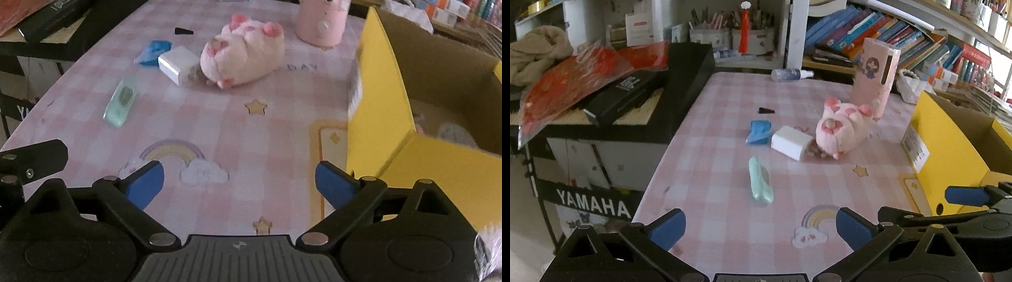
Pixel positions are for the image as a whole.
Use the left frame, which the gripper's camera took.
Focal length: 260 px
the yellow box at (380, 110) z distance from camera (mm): 193
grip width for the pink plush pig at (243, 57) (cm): 10.6
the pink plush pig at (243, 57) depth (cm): 29.8
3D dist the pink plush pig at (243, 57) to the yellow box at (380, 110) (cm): 16.4
